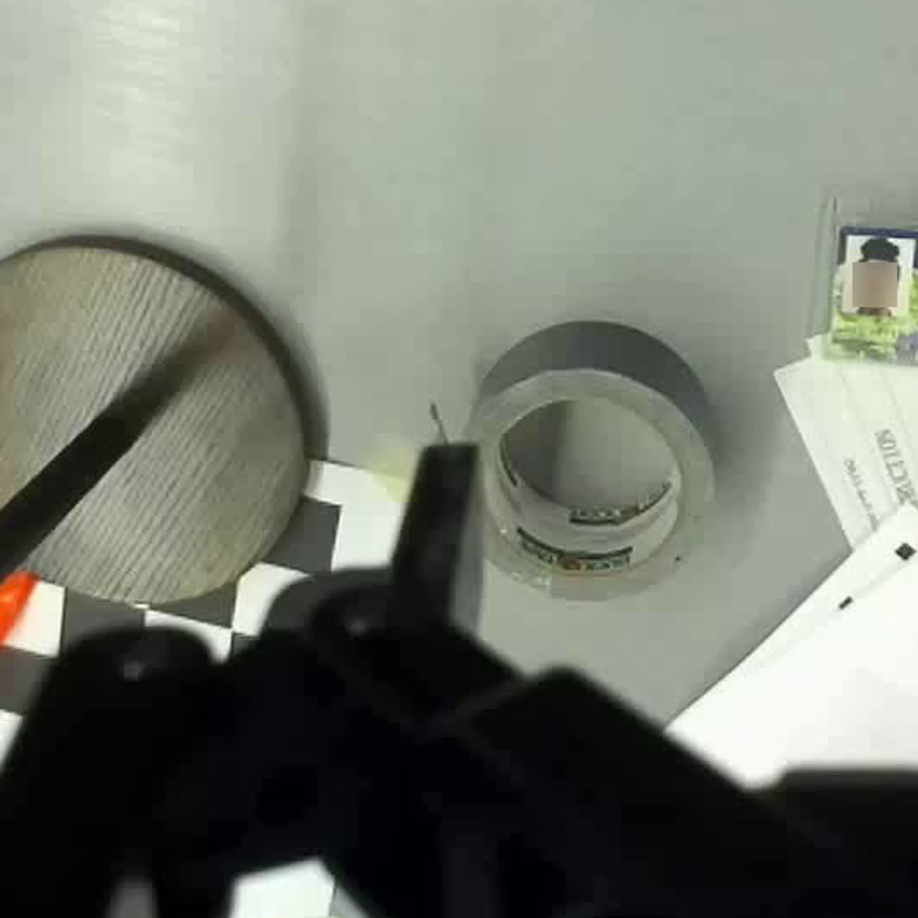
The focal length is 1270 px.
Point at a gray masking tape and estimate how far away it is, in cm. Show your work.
Position in the image: (592, 553)
Opposite edges: (573, 324), (616, 595)
Apparent span = sqrt((616 - 573)**2 + (595 - 324)**2) = 274 px
Physical span ~ 11.1 cm
Depth = focal length * physical span / apparent span = 1270 * 11.1 / 274 = 51.4 cm
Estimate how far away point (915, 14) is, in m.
0.471
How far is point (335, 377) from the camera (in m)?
0.547
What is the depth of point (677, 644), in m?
0.581
